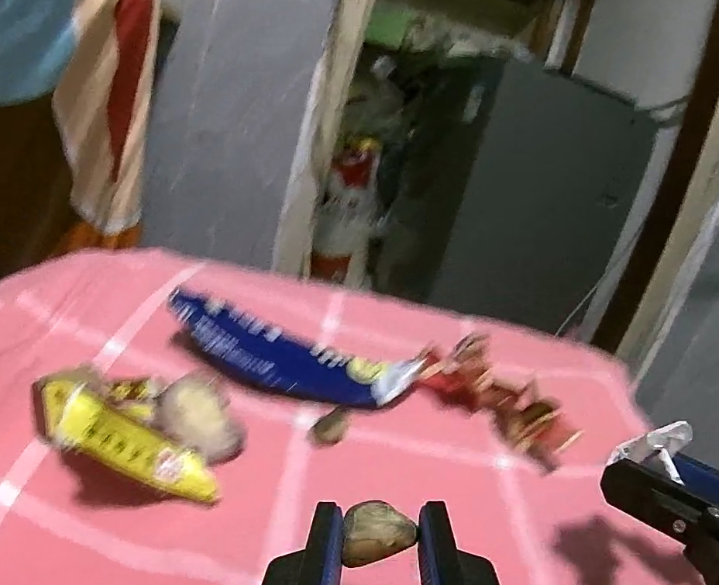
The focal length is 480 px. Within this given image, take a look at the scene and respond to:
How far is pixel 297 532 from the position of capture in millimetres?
160

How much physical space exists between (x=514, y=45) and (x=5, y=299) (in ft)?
6.729

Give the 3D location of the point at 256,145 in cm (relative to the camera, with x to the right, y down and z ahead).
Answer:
(-14.5, -21.5, 65.1)

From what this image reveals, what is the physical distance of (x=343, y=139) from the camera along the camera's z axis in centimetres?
161.9

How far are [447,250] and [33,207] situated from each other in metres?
0.931

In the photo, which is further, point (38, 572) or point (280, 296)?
point (280, 296)

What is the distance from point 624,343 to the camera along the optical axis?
899 mm

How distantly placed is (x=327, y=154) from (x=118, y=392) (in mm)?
574

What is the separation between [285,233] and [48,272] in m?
0.463

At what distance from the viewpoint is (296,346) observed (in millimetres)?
266

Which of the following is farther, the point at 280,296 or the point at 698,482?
the point at 280,296

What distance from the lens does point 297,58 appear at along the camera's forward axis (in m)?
0.605

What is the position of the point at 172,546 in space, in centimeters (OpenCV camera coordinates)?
(-6.6, 8.4, 13.7)

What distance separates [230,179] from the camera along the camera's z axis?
0.666m

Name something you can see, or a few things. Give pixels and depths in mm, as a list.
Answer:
- long blue wrapper (280, 365): 245 mm
- small brown scrap (331, 425): 222 mm
- yellow packet (125, 443): 144 mm

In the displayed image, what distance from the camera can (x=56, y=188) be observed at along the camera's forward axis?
35.2 cm

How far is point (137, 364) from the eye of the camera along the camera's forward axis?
218 mm

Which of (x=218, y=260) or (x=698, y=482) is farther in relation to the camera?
(x=218, y=260)
